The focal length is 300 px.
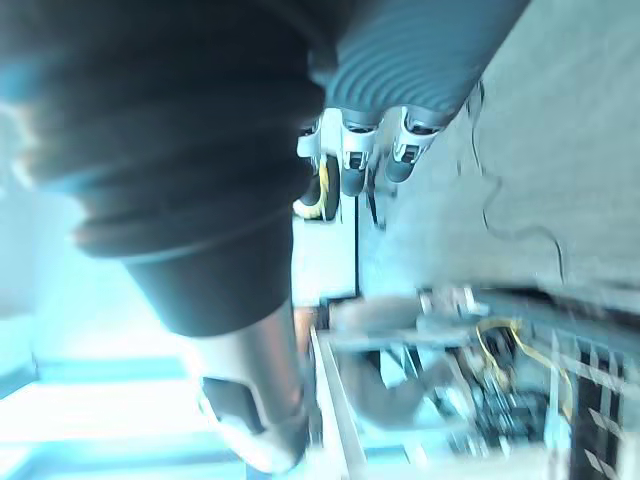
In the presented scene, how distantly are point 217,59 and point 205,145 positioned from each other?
0.75 inches

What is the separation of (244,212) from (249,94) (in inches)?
1.03

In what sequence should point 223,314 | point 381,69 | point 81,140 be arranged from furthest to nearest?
point 381,69 → point 223,314 → point 81,140

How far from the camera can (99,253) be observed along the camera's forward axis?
7.0 centimetres

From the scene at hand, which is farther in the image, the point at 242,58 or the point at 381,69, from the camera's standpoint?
the point at 381,69

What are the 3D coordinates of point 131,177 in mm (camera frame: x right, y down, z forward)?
(-39, -16, 65)

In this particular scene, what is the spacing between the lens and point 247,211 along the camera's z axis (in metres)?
0.074

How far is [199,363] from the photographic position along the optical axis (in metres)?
0.132

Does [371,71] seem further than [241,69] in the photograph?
Yes

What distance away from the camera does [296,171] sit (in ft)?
0.249

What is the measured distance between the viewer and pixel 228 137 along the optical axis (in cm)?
6.7

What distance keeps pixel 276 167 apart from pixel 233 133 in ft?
0.041

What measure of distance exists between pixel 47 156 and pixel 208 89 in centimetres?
3.6

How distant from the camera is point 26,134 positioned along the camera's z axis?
0.061 meters

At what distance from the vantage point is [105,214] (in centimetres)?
6.8

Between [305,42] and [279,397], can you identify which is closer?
[305,42]

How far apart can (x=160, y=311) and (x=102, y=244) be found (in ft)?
0.176

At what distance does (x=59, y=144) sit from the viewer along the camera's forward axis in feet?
0.199

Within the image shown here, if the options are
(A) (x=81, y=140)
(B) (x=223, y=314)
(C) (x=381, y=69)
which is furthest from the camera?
(C) (x=381, y=69)

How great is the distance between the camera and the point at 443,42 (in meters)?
0.144

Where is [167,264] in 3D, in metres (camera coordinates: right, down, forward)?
(-0.038, 0.003, 0.080)

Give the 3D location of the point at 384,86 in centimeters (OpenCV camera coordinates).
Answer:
(3.8, -8.7, 15.8)

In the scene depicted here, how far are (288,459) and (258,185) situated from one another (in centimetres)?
20.8
